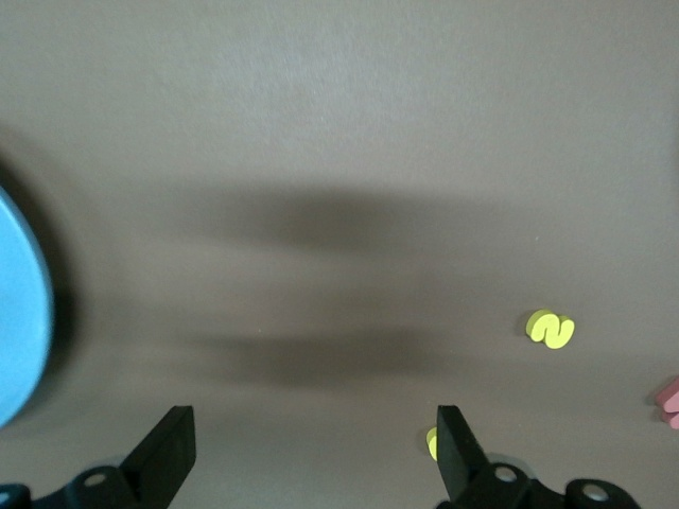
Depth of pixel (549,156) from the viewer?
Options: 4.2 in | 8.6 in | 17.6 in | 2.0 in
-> 8.6 in
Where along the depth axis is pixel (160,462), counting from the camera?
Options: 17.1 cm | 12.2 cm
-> 12.2 cm
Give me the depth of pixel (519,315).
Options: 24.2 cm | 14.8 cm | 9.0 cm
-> 24.2 cm
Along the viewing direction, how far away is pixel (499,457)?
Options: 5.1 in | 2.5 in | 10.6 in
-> 10.6 in
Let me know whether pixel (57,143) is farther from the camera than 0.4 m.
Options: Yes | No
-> No
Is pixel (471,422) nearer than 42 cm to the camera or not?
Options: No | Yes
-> Yes
